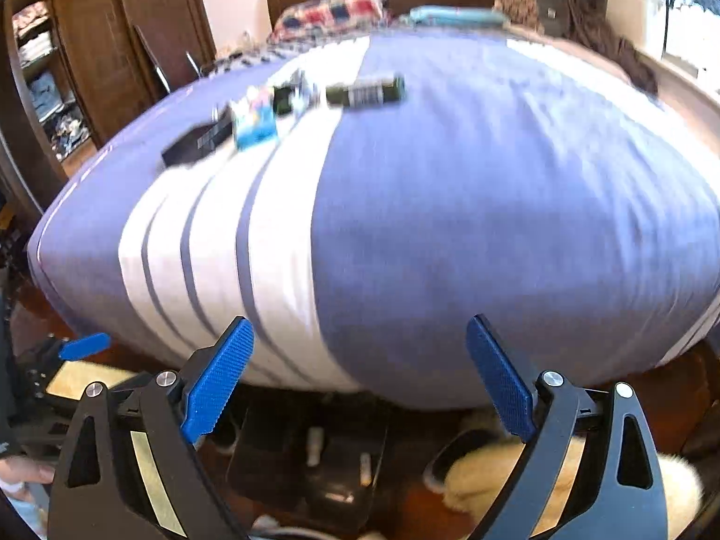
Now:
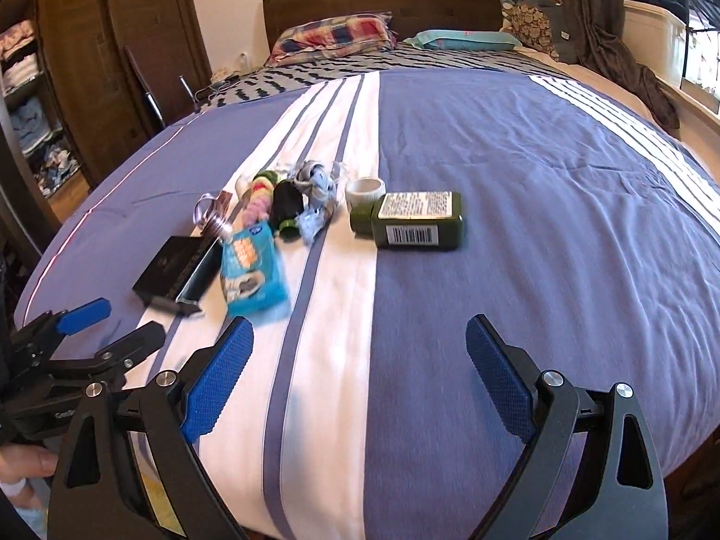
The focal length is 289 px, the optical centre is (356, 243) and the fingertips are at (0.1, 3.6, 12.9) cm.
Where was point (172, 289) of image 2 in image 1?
[195, 143]
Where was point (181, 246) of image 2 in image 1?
[202, 130]
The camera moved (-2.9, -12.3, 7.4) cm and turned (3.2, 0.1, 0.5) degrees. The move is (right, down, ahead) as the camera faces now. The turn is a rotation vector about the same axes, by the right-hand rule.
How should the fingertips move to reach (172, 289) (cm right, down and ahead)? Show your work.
Same point in image 1: (195, 143)
Lens distortion: too large to triangulate
Estimated depth ≈ 18.6 cm
Right of the camera ≈ -14.1 cm
Down from the camera ≈ 3.5 cm
From the fingertips = (right, down, depth) − fingertips = (-14.1, 3.5, 18.6) − (0.1, 3.6, 12.9) = (-14.2, -0.1, 5.7) cm
If I closed now, would that point be between the fingertips? no
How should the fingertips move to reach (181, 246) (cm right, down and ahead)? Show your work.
Same point in image 1: (202, 130)
Lens distortion: too large to triangulate
Estimated depth ≈ 22.4 cm
Right of the camera ≈ -15.7 cm
Down from the camera ≈ 0.3 cm
From the fingertips = (right, down, depth) − fingertips = (-15.7, 0.3, 22.4) − (0.1, 3.6, 12.9) = (-15.8, -3.3, 9.5) cm
If I closed now, would that point be between the fingertips? no
